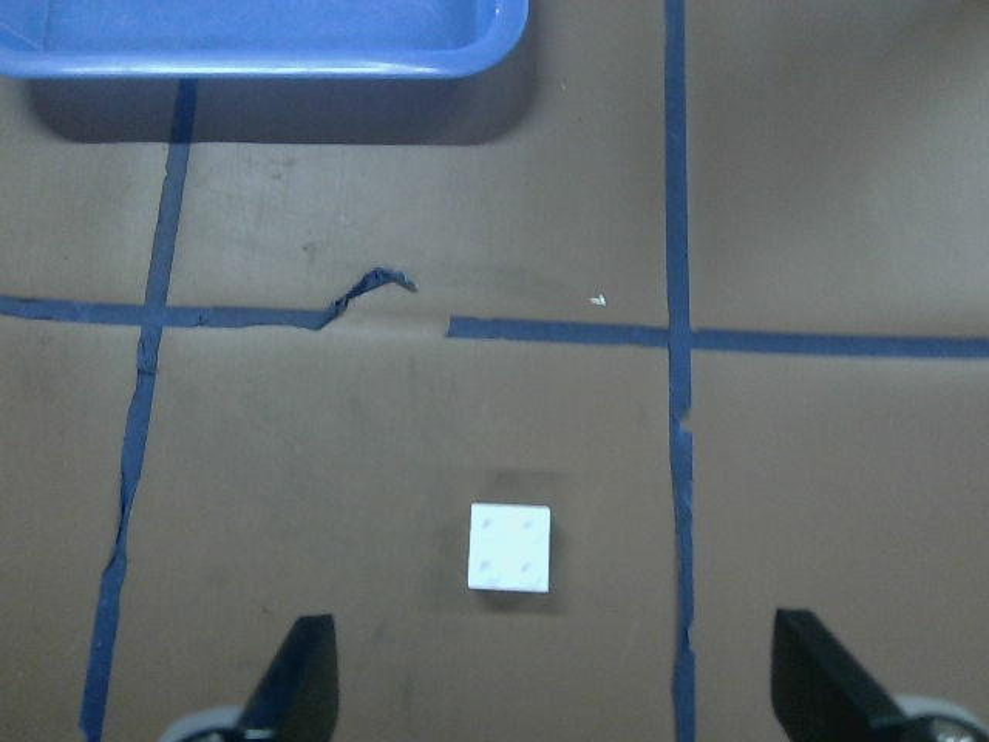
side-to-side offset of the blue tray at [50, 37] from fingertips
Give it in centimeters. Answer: 23.6 left
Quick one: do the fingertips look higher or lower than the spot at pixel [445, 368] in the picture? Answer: lower
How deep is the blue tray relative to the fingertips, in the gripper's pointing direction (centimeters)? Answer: 21.9
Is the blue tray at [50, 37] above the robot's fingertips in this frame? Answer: yes
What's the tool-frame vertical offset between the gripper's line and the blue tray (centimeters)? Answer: 20.1 up
